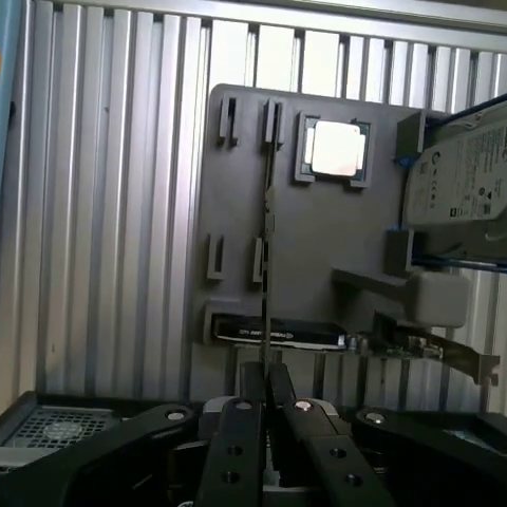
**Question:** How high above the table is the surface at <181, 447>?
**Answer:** 10.0 inches

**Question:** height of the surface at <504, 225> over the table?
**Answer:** 4.9 inches

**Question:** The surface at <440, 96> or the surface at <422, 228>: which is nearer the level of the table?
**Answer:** the surface at <440, 96>

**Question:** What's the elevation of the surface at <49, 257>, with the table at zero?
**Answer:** 0.0 inches

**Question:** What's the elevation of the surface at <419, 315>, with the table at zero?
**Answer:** 5.6 inches

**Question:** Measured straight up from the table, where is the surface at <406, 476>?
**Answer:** 10.4 inches

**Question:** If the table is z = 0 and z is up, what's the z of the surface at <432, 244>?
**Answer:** 2.3 inches

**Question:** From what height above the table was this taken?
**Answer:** 13.9 inches

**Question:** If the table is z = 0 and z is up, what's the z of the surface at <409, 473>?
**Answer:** 10.4 inches

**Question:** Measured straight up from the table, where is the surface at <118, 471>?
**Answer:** 10.4 inches

